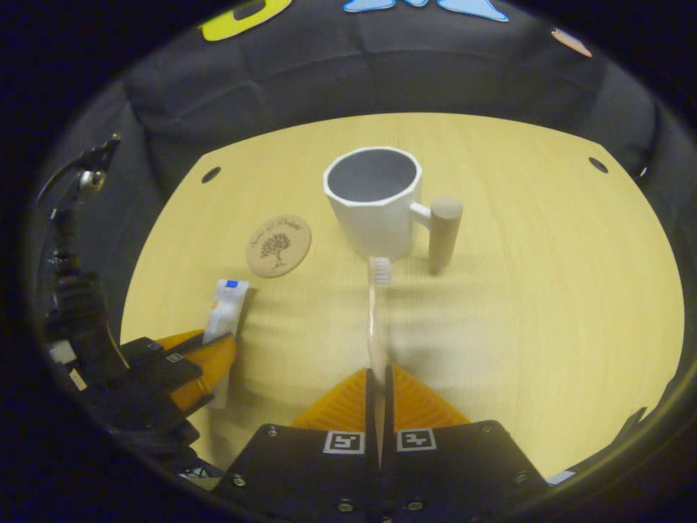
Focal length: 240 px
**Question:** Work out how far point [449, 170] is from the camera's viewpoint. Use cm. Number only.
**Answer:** 30.2

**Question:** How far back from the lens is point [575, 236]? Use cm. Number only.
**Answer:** 19.7

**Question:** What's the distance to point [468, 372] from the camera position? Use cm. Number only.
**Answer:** 17.6

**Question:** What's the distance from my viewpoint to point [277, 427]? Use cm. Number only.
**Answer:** 7.2

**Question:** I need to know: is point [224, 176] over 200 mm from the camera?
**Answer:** Yes

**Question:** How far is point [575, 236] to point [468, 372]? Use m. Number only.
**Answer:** 0.249

